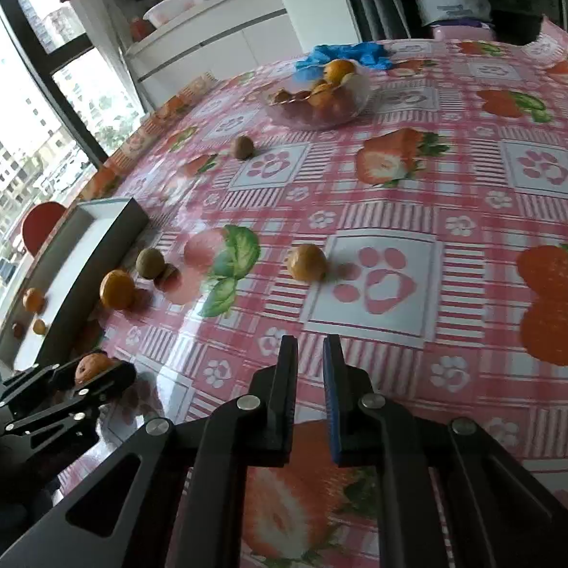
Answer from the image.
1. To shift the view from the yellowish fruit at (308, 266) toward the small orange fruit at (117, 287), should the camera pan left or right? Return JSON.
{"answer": "left"}
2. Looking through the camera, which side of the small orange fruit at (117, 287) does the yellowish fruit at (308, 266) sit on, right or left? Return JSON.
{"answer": "right"}
